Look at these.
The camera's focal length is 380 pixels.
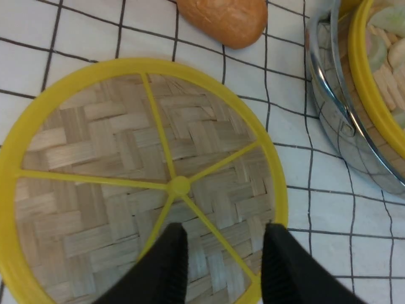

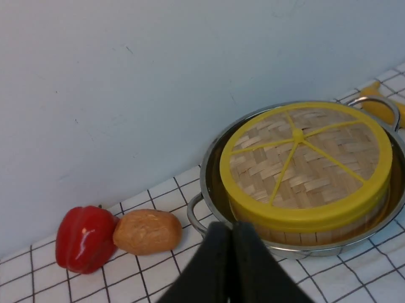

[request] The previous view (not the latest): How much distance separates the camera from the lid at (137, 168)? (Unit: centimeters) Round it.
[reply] around 26 cm
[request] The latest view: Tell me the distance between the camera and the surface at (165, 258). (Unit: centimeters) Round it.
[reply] around 53 cm
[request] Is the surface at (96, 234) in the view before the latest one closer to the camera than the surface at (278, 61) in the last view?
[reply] yes
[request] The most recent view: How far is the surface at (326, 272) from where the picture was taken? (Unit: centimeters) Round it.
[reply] around 45 cm
